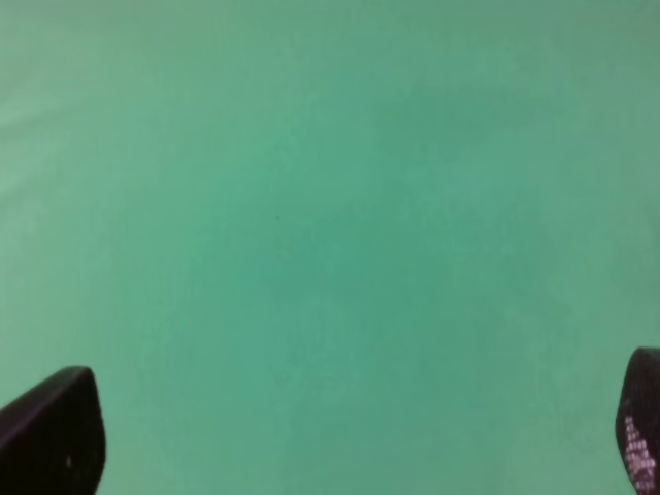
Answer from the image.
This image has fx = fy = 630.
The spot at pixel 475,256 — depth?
Approximately 37.6 cm.
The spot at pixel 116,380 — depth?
Approximately 34.5 cm.
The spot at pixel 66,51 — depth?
Approximately 45.6 cm.
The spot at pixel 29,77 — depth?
Approximately 44.5 cm.
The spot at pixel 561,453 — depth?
Approximately 32.3 cm.
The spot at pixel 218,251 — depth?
Approximately 38.0 cm.
